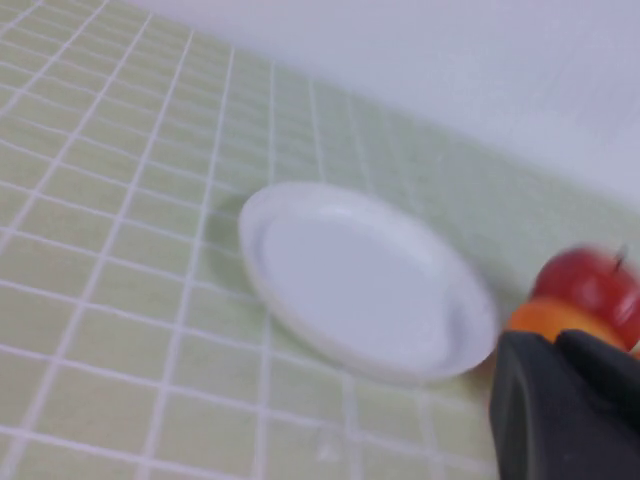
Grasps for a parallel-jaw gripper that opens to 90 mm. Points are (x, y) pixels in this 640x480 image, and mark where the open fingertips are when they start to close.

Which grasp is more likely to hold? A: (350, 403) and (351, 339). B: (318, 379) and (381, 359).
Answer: A

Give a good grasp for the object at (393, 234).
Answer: [[364, 343], [373, 410]]

